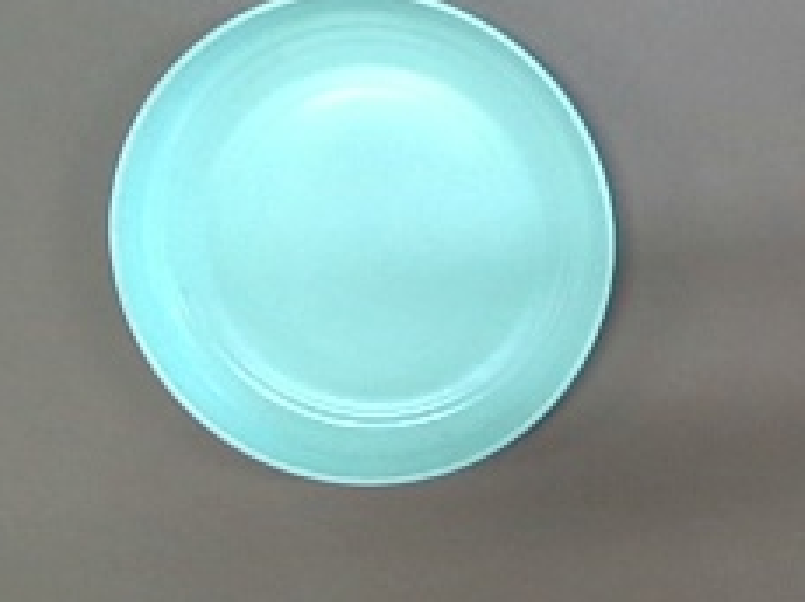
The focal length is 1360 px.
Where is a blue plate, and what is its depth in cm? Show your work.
Pixel: (362, 215)
Edge pixels: (183, 57), (540, 414)
Span in pixels = √((540 - 183)² + (414 - 57)²) = 505 px
True span ≈ 19.9 cm
Depth = focal length · true span / span in pixels = 1360 · 19.9 / 505 = 53.6 cm
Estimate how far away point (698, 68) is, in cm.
54.2
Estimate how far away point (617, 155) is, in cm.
54.9
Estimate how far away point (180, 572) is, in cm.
58.4
